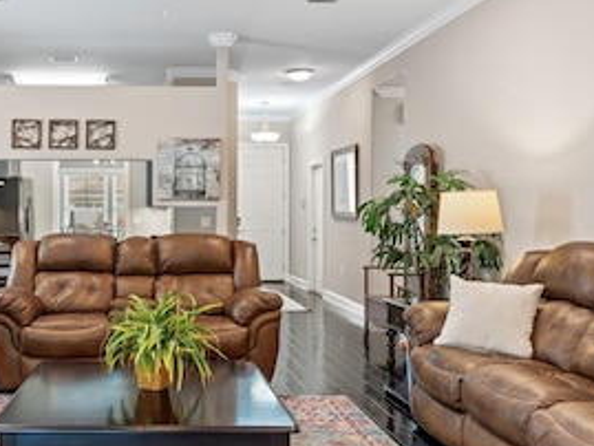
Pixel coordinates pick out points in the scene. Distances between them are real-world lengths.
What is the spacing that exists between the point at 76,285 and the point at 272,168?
7.45 meters

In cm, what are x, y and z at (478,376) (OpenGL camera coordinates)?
(78, -69, -338)

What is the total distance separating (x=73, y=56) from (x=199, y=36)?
163 cm

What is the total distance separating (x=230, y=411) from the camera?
2.68 meters

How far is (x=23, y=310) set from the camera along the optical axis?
4397mm

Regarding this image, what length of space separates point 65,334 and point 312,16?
354 centimetres

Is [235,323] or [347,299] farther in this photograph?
[347,299]

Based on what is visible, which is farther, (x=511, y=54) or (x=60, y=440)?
(x=511, y=54)

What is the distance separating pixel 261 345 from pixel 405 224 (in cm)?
172

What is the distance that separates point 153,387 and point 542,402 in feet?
5.04

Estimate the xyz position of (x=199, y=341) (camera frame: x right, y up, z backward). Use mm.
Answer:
(-441, -524, -3081)

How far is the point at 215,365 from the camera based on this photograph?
356 cm

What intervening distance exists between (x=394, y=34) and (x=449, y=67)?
990 millimetres

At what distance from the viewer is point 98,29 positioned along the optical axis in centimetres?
634

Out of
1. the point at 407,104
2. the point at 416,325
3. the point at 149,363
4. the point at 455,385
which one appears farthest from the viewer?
the point at 407,104

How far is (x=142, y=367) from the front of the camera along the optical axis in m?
2.88

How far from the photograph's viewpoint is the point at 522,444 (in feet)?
9.83

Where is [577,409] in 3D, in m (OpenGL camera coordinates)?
(0.99, -0.68, -2.81)

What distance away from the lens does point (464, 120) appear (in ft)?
19.6

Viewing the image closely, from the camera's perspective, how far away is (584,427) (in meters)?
2.67

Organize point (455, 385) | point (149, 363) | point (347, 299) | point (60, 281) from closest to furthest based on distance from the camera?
1. point (149, 363)
2. point (455, 385)
3. point (60, 281)
4. point (347, 299)

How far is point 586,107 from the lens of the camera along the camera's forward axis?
176 inches

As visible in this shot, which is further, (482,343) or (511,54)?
(511,54)
